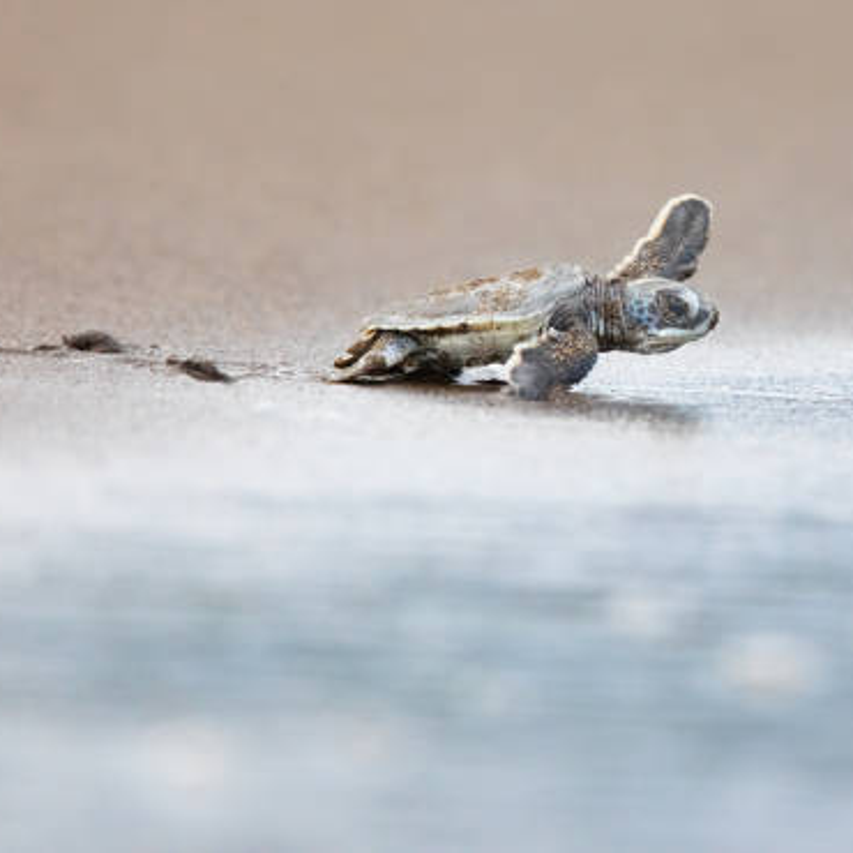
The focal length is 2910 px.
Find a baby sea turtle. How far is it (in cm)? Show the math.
Pixel: (549, 316)
Endpoints: (333, 376), (697, 266)
Apparent span = √((697 − 333)² + (376 − 266)²) = 380 px
True span ≈ 6.6 cm
Depth = focal length × true span / apparent span = 2910 × 6.6 / 380 = 50.5 cm
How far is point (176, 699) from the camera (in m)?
0.304
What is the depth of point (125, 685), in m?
0.307
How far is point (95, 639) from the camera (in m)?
0.319
